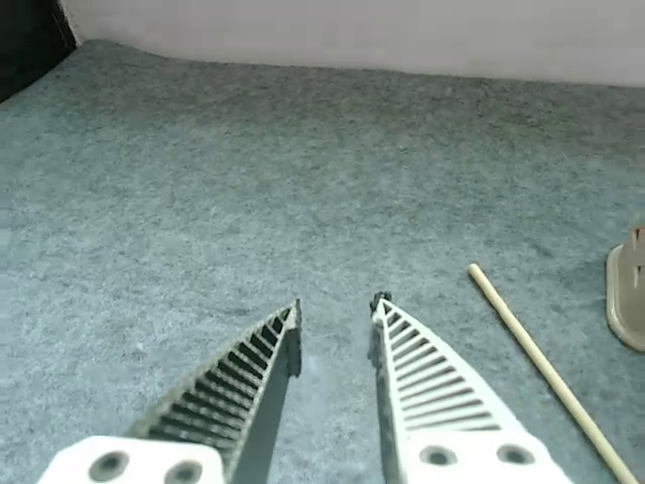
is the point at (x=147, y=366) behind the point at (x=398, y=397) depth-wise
yes
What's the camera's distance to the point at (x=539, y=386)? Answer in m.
0.219m
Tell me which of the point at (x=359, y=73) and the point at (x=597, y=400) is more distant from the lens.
the point at (x=359, y=73)
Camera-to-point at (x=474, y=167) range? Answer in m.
0.337m
